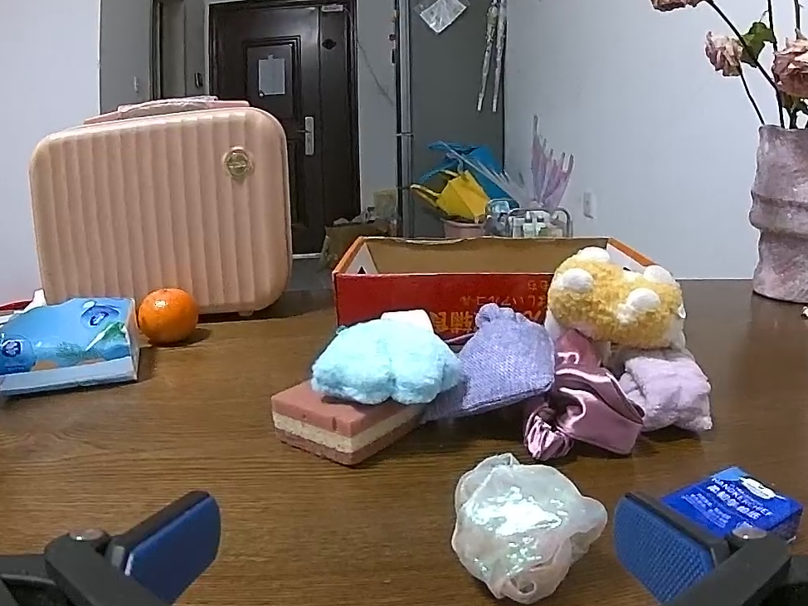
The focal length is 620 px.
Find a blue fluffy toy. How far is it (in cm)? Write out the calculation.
Location: (378, 360)
Endpoints: (316, 360), (459, 363)
Size in pixels = √((459 - 316)² + (363 - 360)²) = 143 px
Real size ≈ 9.1 cm
Distance from the camera = focal length · real size / size in pixels = 620 · 9.1 / 143 = 39.5 cm
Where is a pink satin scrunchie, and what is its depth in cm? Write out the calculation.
Location: (586, 405)
Endpoints: (548, 391), (641, 432)
Size in pixels = √((641 - 548)² + (432 - 391)²) = 102 px
Real size ≈ 6.6 cm
Distance from the camera = focal length · real size / size in pixels = 620 · 6.6 / 102 = 40.1 cm
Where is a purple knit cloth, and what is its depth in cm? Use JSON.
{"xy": [664, 378], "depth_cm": 40.0}
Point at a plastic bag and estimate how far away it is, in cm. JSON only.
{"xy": [526, 521], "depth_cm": 24.4}
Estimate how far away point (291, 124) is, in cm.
465.5
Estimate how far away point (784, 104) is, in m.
0.664
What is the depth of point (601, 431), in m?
0.375
